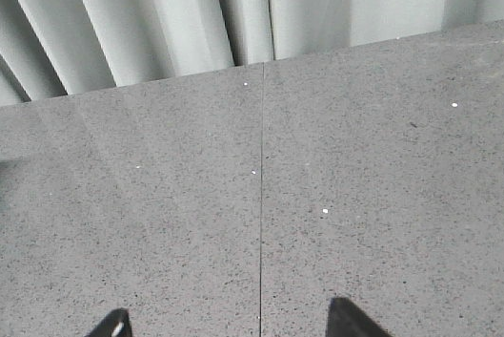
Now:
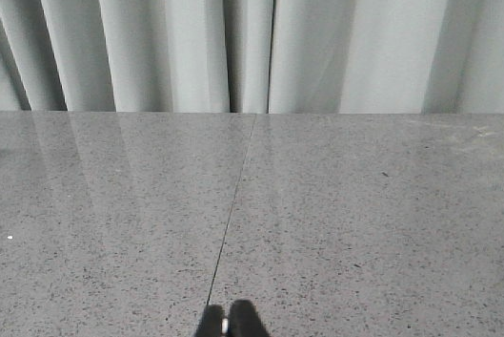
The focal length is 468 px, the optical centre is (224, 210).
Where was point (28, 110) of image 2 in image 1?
[28, 101]
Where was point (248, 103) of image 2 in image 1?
[252, 51]
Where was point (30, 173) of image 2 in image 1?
[52, 185]
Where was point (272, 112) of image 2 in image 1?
[279, 57]
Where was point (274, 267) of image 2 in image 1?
[317, 264]
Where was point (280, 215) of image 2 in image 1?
[312, 197]
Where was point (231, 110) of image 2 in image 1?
[236, 63]
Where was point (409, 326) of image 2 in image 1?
[461, 315]
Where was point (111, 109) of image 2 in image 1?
[112, 85]
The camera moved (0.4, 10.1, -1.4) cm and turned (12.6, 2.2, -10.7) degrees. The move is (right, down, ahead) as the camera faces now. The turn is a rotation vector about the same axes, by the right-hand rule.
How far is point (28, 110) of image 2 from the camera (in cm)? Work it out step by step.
Match in image 1: (28, 101)
Lens distortion: small
Corrected for the turn = (28, 101) rotated by (-12.6, -2.2, 10.7) degrees = (28, 169)
Disparity in y = 169 - 110 = 59 px
Pixels from centre = 169 - 210 = -41 px
Depth = (focal length * move down - pixels from centre * move ahead) / disparity = (468 * 10.1 - (-41) * (-1.4)) / 59 = (4726.8 - 57.4) / 59 = 4669.4 / 59 = 79.1 cm
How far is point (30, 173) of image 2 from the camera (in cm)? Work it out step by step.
Match in image 1: (52, 185)
Lens distortion: small
Corrected for the turn = (52, 185) rotated by (-12.6, -2.2, 10.7) degrees = (29, 254)
Disparity in y = 254 - 173 = 81 px
Pixels from centre = 254 - 210 = 44 px
Depth = (focal length * move down - pixels from centre * move ahead) / disparity = (468 * 10.1 - 44 * (-1.4)) / 81 = (4726.8 - (-61.6)) / 81 = 4788.4 / 81 = 59.1 cm
